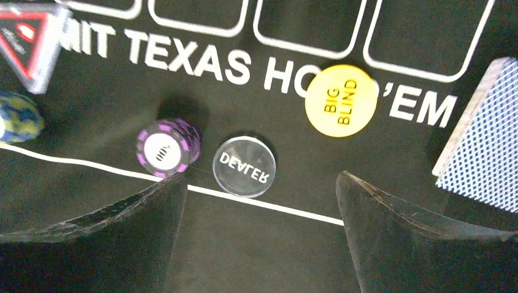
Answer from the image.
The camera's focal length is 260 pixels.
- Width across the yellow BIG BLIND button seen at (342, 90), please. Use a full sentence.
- The breadth of the yellow BIG BLIND button seen at (342, 90) is about 5.0 centimeters.
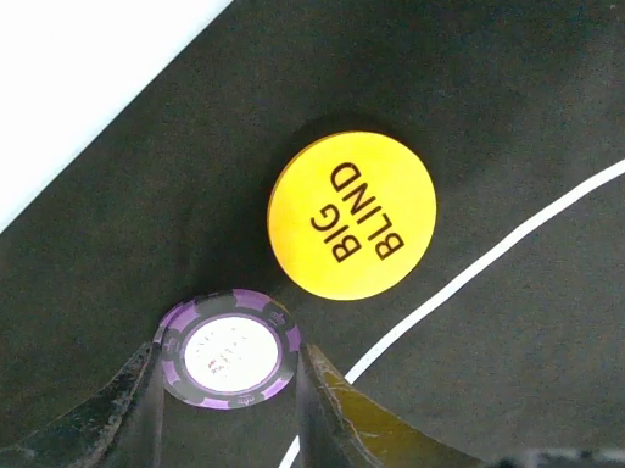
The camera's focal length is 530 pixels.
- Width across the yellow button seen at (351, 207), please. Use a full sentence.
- The breadth of the yellow button seen at (351, 207) is about 5.0 centimeters.
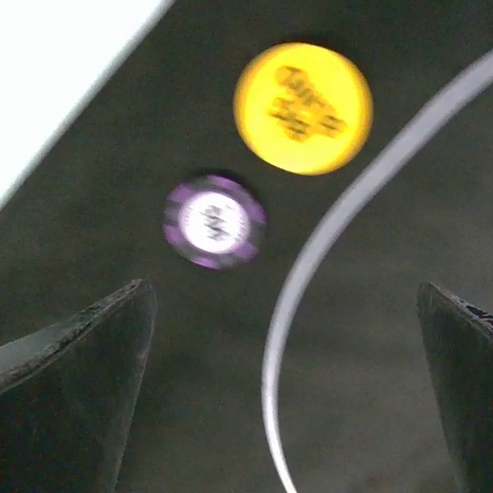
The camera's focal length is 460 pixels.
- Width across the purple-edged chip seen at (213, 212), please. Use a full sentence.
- The breadth of the purple-edged chip seen at (213, 212) is about 4.3 centimeters.
